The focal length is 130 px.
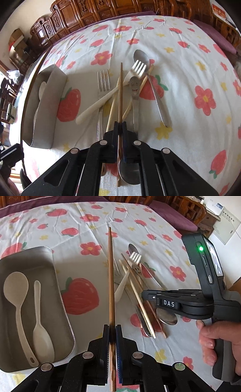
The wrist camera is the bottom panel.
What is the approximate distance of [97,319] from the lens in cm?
22.4

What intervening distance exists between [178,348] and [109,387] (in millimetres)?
149

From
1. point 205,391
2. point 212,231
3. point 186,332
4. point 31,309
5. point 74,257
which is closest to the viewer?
point 205,391

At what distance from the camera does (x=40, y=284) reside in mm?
228

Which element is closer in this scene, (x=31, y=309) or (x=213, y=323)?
(x=213, y=323)

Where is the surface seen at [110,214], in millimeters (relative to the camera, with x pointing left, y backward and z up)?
(33, -461, 314)

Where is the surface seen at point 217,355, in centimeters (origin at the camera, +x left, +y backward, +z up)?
(-14.2, -14.3, -8.8)

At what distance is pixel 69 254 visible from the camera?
0.289 meters

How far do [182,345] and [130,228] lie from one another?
386 millimetres

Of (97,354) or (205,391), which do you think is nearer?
(205,391)

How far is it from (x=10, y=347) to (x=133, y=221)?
0.527m

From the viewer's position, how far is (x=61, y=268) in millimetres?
263

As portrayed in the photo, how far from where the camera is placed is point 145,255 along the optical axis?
1.159ft

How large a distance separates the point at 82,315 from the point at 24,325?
0.346 feet

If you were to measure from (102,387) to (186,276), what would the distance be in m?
0.341

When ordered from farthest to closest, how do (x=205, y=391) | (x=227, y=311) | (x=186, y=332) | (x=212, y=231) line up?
(x=212, y=231), (x=186, y=332), (x=227, y=311), (x=205, y=391)

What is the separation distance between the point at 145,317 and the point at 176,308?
8.5 centimetres

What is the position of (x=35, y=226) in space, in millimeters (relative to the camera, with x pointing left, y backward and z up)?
(270, -329, 221)

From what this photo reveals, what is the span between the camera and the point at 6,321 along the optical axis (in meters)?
0.169

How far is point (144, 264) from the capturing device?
1.091ft

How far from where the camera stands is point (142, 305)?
0.251 m

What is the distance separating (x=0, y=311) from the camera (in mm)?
155

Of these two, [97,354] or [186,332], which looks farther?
[186,332]
